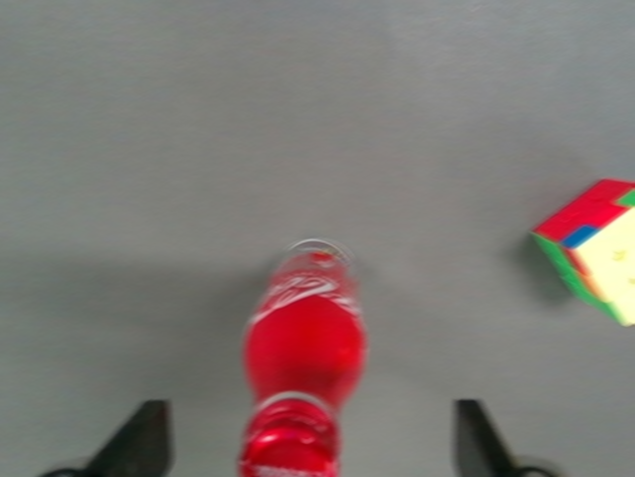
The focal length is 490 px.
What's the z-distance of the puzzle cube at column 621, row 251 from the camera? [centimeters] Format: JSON {"answer_cm": 25.7}
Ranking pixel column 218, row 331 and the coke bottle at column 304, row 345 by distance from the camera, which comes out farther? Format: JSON {"answer": "pixel column 218, row 331"}
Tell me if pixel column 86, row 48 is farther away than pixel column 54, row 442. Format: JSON {"answer": false}
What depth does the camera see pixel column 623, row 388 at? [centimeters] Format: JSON {"answer_cm": 33.2}
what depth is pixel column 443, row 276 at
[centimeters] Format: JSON {"answer_cm": 31.5}
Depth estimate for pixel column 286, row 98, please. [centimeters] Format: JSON {"answer_cm": 29.2}
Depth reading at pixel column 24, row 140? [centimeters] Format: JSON {"answer_cm": 29.8}
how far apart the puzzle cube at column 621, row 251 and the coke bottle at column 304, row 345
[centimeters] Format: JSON {"answer_cm": 19.1}
